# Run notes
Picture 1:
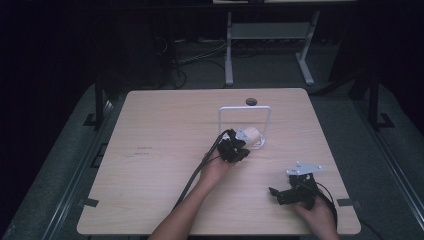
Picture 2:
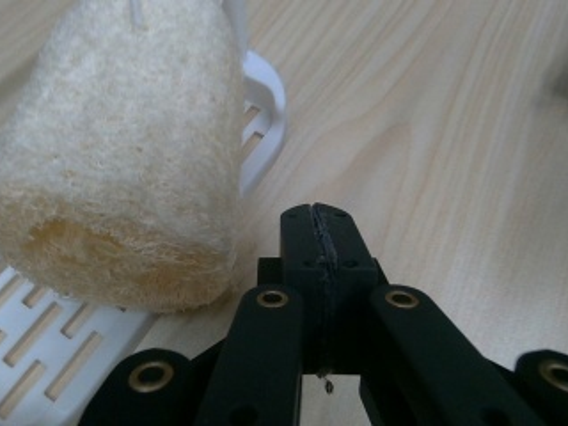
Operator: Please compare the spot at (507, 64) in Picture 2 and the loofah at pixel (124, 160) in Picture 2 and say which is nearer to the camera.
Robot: The loofah at pixel (124, 160) in Picture 2
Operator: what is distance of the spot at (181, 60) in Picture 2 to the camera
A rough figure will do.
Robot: Around 10 centimeters
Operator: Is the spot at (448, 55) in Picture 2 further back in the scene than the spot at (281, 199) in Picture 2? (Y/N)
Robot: Y
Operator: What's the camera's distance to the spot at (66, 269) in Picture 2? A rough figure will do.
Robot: Around 10 centimeters
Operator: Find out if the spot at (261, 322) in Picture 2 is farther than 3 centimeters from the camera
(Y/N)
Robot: Y
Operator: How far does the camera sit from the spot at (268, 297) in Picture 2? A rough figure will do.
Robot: Around 7 centimeters
